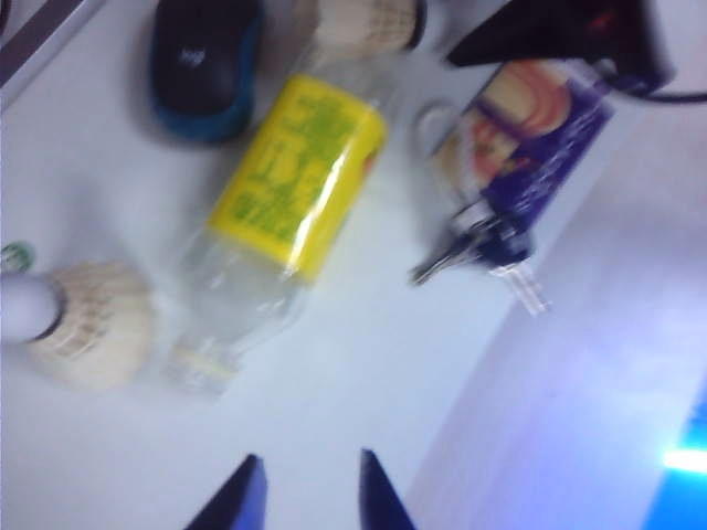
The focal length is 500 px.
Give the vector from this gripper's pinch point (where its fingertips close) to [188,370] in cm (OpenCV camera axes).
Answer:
(-6.8, 0.8, 12.6)

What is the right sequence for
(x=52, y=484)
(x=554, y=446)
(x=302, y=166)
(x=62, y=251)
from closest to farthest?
(x=302, y=166) < (x=52, y=484) < (x=62, y=251) < (x=554, y=446)

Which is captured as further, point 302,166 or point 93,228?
point 93,228

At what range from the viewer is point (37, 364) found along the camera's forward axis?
0.26 metres

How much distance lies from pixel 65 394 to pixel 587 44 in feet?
0.99

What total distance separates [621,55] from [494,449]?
0.23 metres

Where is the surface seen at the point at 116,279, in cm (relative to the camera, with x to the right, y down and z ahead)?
(-12.0, 0.7, 24.5)

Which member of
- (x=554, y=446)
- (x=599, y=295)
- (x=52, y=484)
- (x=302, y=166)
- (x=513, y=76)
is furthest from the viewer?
(x=599, y=295)

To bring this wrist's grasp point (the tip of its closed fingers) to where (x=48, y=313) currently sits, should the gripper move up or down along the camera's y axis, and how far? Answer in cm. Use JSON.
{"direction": "up", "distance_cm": 2.0}

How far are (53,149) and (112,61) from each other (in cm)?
6.1

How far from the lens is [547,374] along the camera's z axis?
331 mm

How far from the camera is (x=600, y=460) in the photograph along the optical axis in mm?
323

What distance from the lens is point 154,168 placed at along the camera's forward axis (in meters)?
0.28

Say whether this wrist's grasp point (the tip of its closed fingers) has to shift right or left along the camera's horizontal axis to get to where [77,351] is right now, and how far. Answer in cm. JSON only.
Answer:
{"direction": "left", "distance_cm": 11.5}

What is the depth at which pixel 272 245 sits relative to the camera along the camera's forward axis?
21.6 centimetres

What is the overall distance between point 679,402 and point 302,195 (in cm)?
29.0

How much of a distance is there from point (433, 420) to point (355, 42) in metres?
0.20

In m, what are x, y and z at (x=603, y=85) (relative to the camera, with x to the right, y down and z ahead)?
(0.145, -0.109, 0.303)

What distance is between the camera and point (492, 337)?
0.901 ft

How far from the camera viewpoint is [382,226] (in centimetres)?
28.2

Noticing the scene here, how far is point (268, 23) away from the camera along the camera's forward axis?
299mm

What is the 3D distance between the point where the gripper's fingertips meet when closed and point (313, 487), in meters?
0.17

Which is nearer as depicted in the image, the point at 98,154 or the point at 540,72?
the point at 98,154

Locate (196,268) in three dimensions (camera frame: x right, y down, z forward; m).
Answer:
(-0.073, 0.001, 0.219)

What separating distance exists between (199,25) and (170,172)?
0.08 meters

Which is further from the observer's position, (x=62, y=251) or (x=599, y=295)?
(x=599, y=295)

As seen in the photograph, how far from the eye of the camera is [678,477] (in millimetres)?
326
